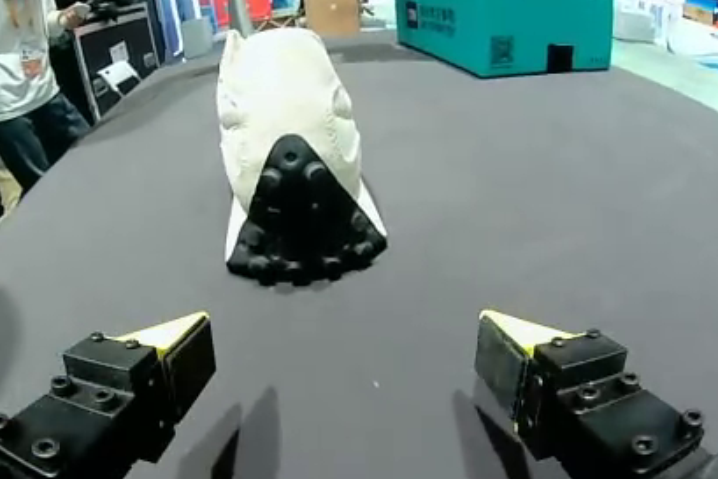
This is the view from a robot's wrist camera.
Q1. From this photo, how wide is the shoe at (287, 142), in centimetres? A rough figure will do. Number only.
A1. 7

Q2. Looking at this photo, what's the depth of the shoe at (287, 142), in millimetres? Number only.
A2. 158

